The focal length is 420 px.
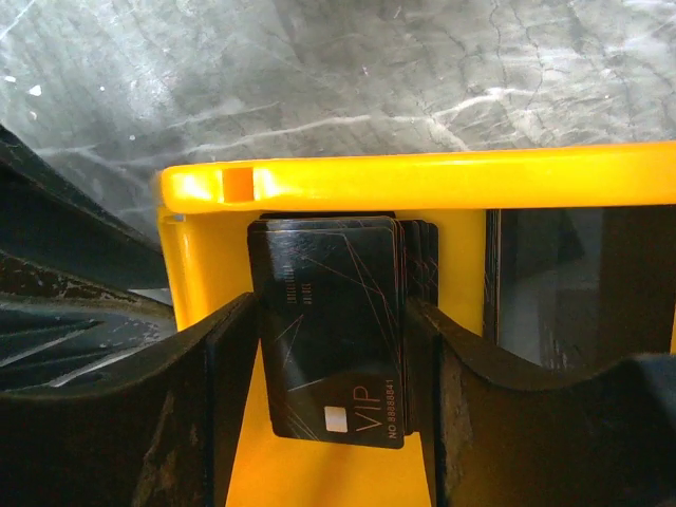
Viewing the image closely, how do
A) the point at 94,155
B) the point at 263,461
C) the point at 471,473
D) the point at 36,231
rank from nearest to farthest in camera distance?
the point at 471,473 < the point at 36,231 < the point at 263,461 < the point at 94,155

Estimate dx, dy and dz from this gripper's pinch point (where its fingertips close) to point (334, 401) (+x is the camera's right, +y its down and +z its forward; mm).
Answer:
(-1, 40, 7)

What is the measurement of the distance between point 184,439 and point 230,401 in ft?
0.11

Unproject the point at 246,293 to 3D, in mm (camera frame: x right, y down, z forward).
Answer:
(-35, 15, 146)

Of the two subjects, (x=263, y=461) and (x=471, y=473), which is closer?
(x=471, y=473)

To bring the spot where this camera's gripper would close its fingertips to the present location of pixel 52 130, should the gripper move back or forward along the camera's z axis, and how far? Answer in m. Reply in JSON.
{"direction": "forward", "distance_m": 0.030}

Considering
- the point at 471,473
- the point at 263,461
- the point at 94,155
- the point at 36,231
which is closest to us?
the point at 471,473

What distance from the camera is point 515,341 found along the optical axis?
15.0 cm

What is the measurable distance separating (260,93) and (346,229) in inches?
2.56

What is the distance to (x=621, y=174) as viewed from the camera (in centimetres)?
9.0

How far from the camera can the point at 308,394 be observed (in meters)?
0.16

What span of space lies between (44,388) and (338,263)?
0.09m

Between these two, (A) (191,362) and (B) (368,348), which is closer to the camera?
(A) (191,362)

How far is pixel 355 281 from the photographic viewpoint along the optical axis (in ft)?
0.46

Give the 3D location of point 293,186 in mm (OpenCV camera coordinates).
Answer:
(-14, -17, 110)

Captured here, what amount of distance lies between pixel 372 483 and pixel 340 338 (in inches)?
2.15

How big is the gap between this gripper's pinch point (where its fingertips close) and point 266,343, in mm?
34

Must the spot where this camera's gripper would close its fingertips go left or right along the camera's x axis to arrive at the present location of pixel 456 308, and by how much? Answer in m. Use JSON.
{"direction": "right", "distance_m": 0.045}

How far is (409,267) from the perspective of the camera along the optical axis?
0.469ft

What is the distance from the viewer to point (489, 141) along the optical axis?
0.14 metres

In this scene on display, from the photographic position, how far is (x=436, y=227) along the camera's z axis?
144mm

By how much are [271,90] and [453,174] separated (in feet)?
0.30

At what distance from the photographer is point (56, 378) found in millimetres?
136

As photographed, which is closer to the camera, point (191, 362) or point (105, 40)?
point (191, 362)

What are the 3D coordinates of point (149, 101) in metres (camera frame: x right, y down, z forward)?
(-0.080, -0.060, 0.167)

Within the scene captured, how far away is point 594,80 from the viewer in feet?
0.44
